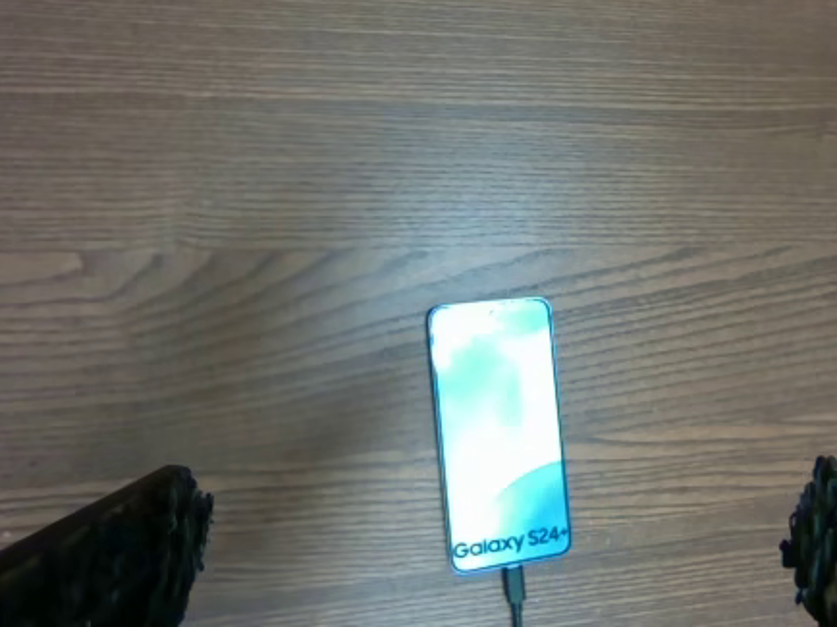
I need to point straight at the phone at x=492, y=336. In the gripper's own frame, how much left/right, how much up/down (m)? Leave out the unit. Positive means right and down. [-0.010, 0.124]
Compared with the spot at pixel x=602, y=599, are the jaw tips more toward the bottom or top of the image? top
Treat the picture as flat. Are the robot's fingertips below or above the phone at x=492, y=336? below
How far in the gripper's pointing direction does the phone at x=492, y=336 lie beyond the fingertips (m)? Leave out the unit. 0.254
